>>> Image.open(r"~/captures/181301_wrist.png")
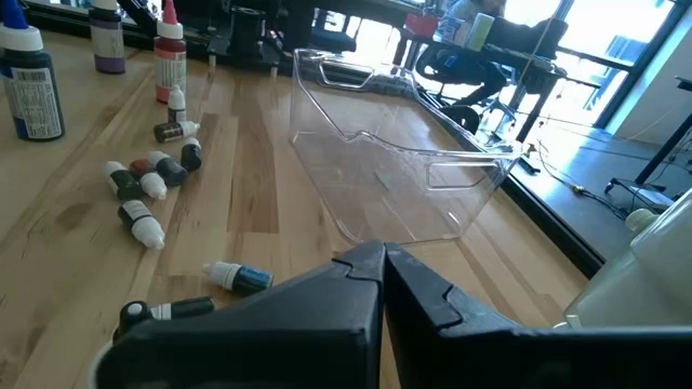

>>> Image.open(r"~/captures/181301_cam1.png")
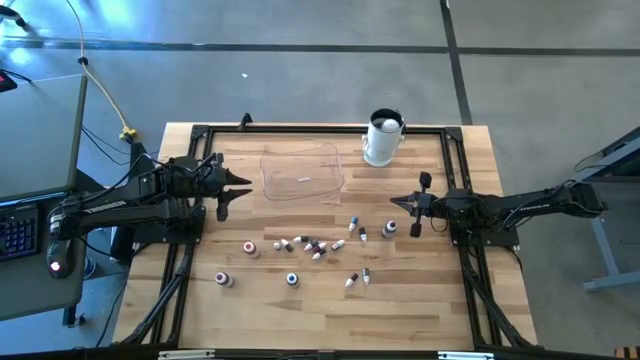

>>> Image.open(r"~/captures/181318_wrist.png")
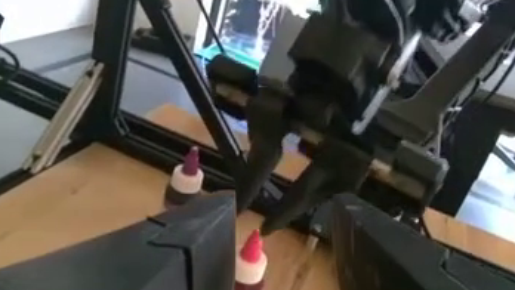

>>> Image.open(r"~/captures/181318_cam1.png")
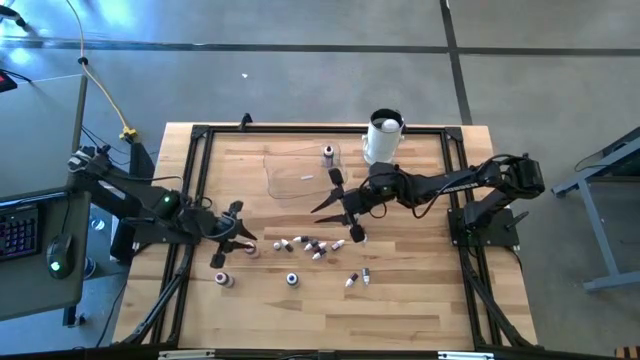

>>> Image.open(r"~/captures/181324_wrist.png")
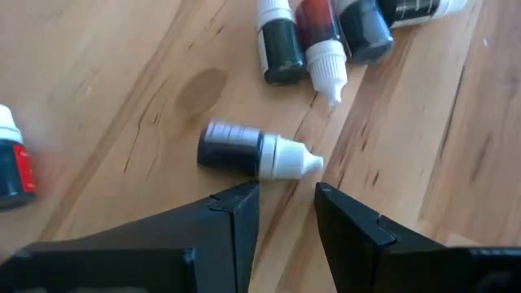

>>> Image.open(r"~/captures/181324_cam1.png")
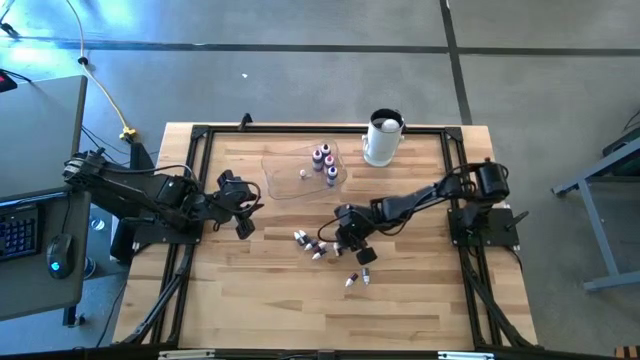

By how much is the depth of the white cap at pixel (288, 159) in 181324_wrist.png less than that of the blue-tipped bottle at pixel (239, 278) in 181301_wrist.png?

13.3 cm

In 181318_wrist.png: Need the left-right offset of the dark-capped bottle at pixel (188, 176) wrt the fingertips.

left: 6.2 cm

